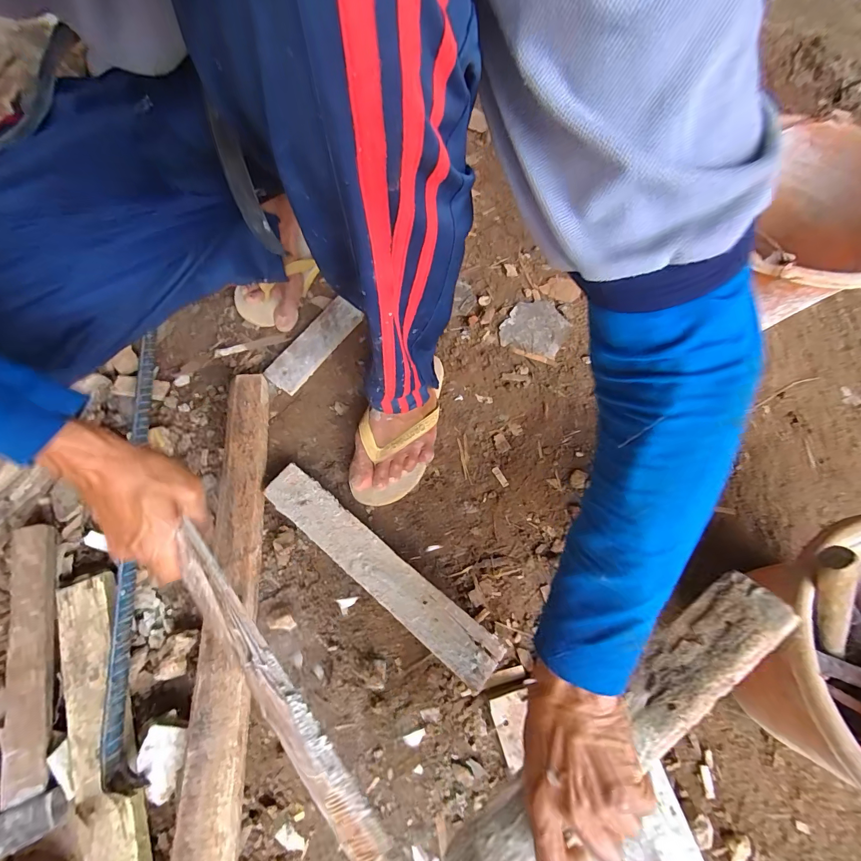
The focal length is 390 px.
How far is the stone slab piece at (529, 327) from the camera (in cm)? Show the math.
Endpoints: (507, 316), (565, 342)
True span ≈ 10.5 cm
Span in the image = √((565 − 507)² + (342 − 316)²) = 64 px
Distance from the camera = focal length × true span ÷ span in the image = 390 × 10.5 ÷ 64 = 64.0 cm
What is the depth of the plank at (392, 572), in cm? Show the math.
Endpoints: (279, 473), (494, 673)
True span ≈ 36.4 cm
Span in the image = √((494 − 279)² + (673 − 473)²) = 294 px
Distance from the camera = focal length × true span ÷ span in the image = 390 × 36.4 ÷ 294 = 48.3 cm
